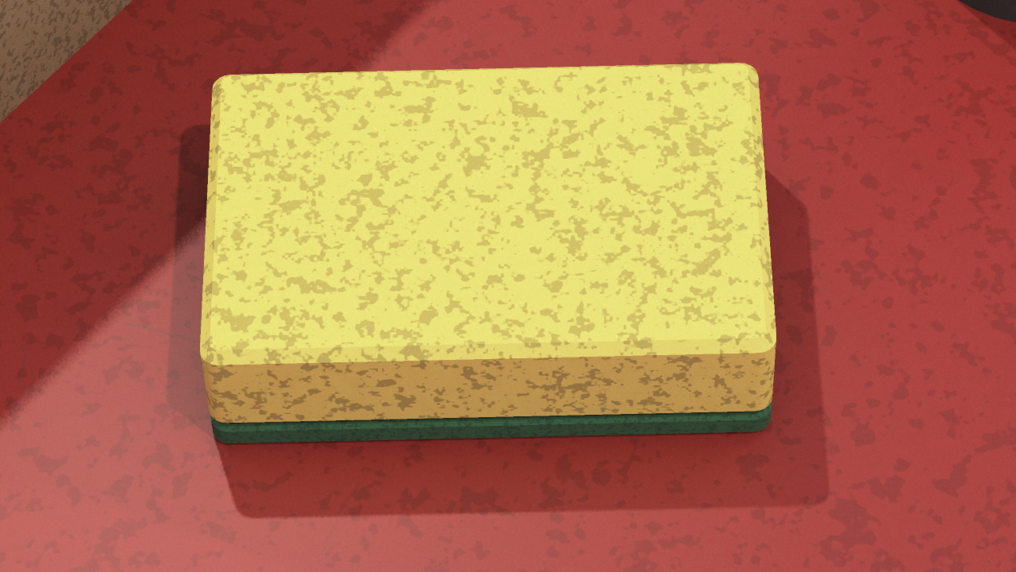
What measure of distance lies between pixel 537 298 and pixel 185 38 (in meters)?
0.119

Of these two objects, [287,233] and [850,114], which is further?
[850,114]

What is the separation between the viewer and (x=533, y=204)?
67.3 centimetres

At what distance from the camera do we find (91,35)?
738mm

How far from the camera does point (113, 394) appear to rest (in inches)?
26.97

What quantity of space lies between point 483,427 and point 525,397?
0.013 meters

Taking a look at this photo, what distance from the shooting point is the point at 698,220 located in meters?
0.670

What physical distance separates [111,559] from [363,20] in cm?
13.8

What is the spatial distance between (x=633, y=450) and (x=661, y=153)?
0.188 feet

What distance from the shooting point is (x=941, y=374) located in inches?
26.91

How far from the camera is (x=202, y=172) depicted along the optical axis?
0.717 metres

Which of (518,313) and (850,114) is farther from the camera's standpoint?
(850,114)

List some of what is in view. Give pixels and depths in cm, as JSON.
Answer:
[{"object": "sponge", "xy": [487, 254], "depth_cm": 66.7}]

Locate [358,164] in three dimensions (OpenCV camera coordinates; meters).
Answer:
(-0.029, -0.023, 0.680)

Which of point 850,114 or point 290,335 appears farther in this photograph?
point 850,114

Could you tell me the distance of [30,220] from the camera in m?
0.710

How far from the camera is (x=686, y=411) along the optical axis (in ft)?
2.197

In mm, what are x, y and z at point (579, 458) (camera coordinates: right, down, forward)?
(14, 33, 674)
